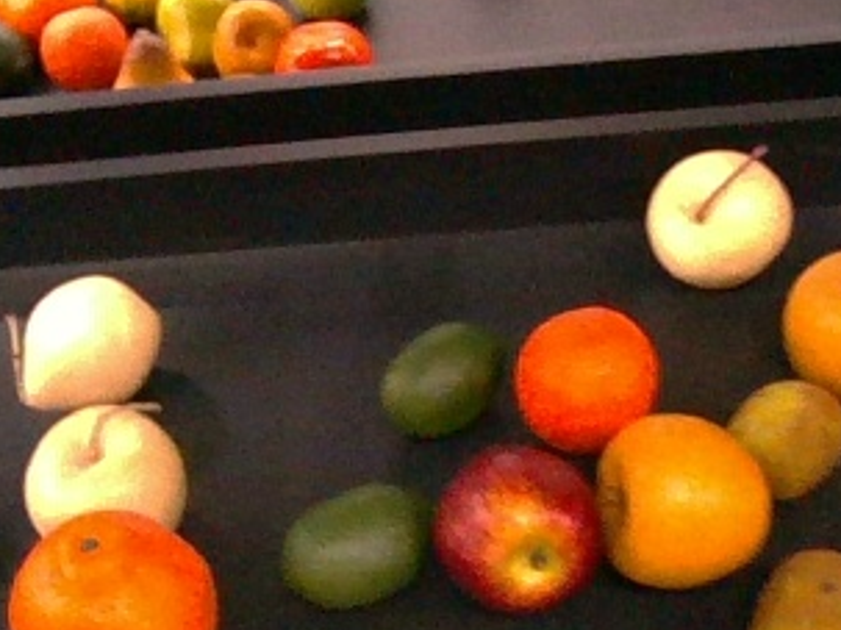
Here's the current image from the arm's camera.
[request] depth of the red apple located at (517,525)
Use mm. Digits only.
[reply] 533
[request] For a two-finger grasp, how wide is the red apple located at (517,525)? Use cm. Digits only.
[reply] 8.1
